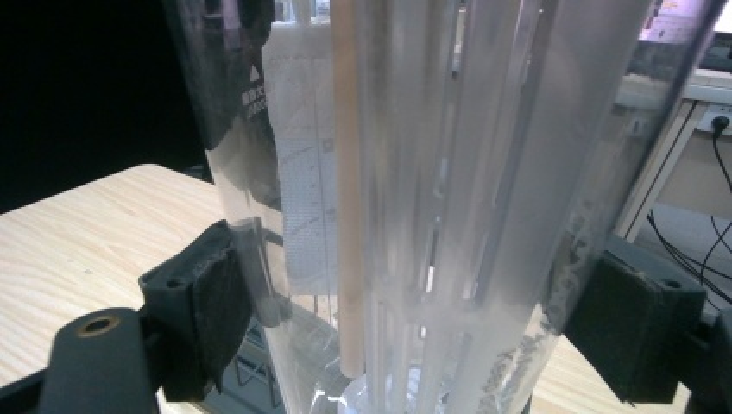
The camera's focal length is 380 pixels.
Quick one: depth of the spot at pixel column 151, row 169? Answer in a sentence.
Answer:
The spot at pixel column 151, row 169 sits 58.9 centimeters from the camera.
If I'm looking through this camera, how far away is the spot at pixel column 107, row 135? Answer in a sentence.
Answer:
Relative to the camera, the spot at pixel column 107, row 135 sits at a depth of 94.3 centimeters.
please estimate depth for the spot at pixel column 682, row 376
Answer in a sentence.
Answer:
The spot at pixel column 682, row 376 has a depth from the camera of 6.5 centimeters.
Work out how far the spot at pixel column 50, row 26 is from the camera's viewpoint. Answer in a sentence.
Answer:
In this image, the depth of the spot at pixel column 50, row 26 is roughly 79.9 centimeters.
